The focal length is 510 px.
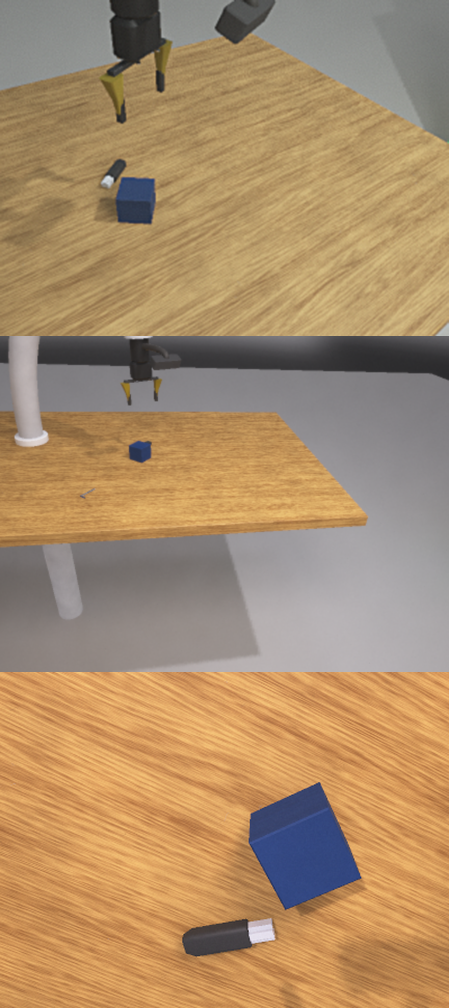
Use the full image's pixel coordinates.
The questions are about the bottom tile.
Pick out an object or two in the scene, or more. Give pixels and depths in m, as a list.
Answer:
- plug (226, 936): 0.310 m
- cube (301, 847): 0.250 m

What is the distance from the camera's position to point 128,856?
0.31 metres

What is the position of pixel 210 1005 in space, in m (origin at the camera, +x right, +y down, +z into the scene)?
(-0.009, 0.113, 0.349)

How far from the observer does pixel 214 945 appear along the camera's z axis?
1.029 feet

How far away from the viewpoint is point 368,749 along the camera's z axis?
0.888ft

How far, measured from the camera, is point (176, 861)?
30.6cm

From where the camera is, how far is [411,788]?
10.93 inches

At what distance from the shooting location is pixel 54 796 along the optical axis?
0.966 ft

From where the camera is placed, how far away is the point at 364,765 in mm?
274

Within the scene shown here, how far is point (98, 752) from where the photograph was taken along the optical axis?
0.28m

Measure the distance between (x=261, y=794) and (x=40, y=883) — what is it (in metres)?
0.15

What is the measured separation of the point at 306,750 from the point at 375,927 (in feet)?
0.41

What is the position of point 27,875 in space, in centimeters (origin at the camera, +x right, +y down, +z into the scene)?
(-11.8, 2.1, 31.6)
